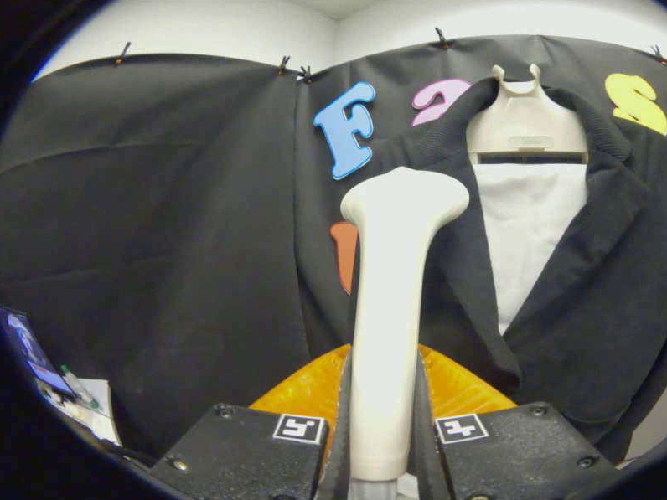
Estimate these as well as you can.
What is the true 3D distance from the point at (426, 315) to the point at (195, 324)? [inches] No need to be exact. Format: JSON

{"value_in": 30}

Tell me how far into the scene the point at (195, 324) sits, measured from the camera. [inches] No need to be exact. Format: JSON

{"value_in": 29}

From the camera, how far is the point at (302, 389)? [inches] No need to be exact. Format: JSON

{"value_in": 4}

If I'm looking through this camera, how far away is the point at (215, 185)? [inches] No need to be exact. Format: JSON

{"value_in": 30}

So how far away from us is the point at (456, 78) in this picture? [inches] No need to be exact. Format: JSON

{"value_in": 23}

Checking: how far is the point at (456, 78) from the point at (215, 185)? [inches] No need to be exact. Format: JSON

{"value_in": 33}

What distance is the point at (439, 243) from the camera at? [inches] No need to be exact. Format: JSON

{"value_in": 9}

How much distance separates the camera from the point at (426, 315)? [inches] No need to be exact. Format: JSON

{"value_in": 10}

